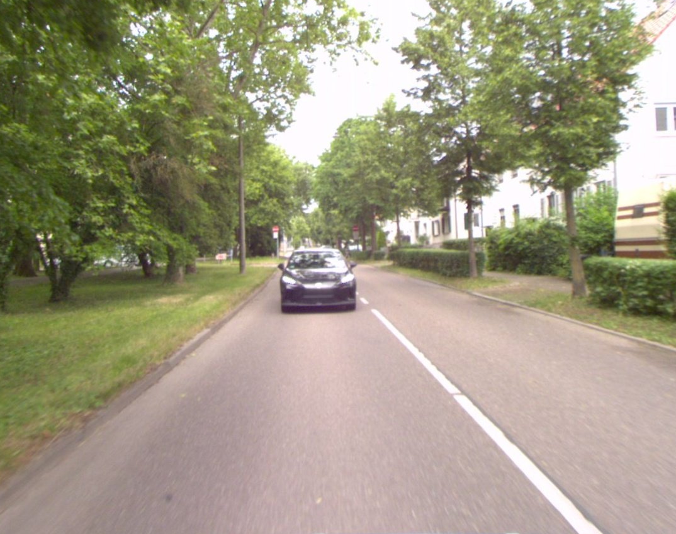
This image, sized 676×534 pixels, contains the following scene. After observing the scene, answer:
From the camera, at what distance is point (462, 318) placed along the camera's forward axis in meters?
12.2

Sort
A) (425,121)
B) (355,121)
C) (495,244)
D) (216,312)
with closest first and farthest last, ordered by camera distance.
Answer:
(216,312)
(425,121)
(495,244)
(355,121)

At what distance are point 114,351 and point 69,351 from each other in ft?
2.68

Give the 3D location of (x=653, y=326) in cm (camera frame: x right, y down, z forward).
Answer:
(499, 93, 932)

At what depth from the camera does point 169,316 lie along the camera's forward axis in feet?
44.0

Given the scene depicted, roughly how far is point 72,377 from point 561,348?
22.7 ft

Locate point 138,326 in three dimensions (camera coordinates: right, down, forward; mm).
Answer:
(-4147, 1212, 11743)

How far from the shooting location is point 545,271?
2183 cm

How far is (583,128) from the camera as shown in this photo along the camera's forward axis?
1193 centimetres

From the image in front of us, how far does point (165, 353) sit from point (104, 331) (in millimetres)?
3502

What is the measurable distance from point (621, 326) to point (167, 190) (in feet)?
40.1

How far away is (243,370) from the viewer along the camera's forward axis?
790 centimetres

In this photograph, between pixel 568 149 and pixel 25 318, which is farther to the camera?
pixel 25 318

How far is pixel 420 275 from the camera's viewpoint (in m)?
26.3

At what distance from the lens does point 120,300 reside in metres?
17.3

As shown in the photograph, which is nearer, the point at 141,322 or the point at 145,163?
the point at 141,322

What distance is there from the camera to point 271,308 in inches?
612

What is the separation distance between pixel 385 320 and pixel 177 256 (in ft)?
24.5

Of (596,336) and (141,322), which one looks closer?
(596,336)

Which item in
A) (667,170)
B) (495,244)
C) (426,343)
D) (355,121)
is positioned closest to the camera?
(426,343)

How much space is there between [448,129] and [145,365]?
1417 centimetres

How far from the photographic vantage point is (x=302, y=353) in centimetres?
906

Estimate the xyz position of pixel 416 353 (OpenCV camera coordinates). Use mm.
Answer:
(1151, 1288, 8667)
